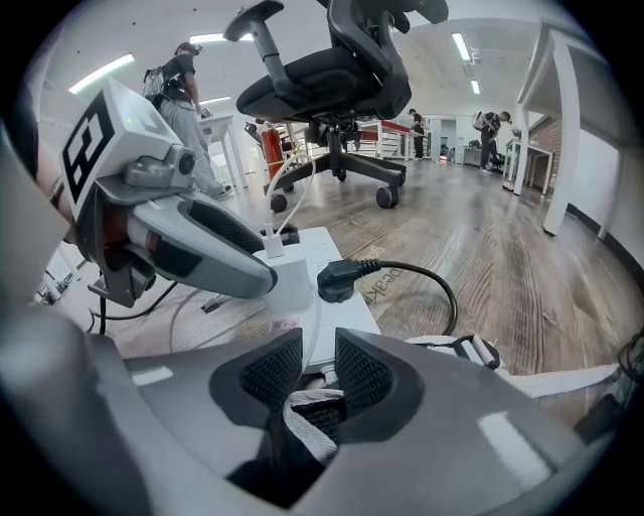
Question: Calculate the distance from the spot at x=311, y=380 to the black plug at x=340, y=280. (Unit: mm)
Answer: Just about 86 mm.

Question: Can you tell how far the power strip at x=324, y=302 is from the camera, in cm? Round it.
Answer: Approximately 14 cm.

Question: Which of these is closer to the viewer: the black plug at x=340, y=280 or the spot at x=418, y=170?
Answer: Closer: the black plug at x=340, y=280

